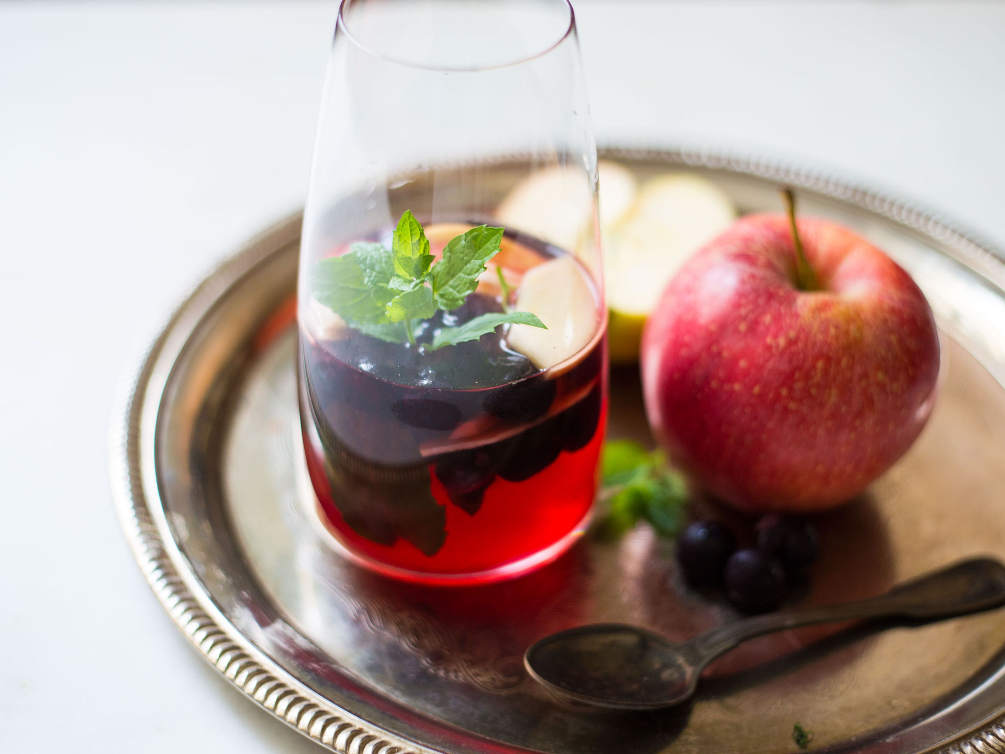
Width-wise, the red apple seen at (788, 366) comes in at 8.1 cm.
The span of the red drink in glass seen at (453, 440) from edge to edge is 7.7 cm.
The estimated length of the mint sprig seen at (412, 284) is 5.8 cm.
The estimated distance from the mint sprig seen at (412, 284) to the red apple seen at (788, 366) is 10.9 cm.
